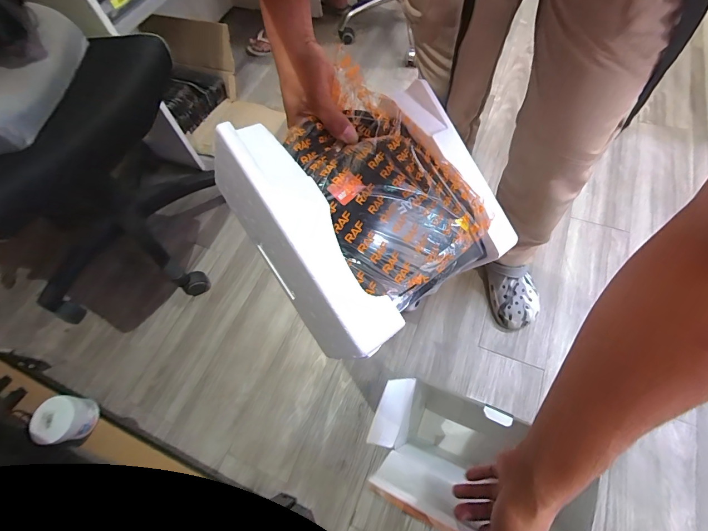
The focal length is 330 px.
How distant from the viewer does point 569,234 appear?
930 millimetres

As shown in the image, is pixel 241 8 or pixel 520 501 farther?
pixel 241 8

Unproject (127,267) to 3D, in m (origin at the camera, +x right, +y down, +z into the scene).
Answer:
(-0.632, 0.005, 0.931)

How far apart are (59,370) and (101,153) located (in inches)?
21.88

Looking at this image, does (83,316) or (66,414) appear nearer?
(66,414)

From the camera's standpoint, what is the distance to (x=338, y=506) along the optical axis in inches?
26.66

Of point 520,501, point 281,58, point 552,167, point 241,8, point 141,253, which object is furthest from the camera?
point 241,8

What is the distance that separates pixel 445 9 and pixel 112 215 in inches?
35.76

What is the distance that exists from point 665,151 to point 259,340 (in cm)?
133.5

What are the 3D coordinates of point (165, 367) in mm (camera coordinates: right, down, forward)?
(-456, 247, 808)

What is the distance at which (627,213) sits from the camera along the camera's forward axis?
0.947m

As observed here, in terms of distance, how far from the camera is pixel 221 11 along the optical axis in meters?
1.602

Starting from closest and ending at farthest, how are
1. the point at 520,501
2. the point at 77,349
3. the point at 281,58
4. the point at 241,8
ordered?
1. the point at 520,501
2. the point at 281,58
3. the point at 77,349
4. the point at 241,8

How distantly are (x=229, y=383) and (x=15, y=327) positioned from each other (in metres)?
0.577

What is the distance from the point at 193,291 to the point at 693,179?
1.440 meters

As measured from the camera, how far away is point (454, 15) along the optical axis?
44.4 cm

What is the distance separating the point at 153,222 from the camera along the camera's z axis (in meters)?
0.957

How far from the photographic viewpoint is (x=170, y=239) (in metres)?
0.982

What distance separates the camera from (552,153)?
0.474 metres

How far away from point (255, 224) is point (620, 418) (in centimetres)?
35.5

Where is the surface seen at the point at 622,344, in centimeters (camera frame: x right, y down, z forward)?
(19.9, 5.8, 24.8)

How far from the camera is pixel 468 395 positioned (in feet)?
2.492
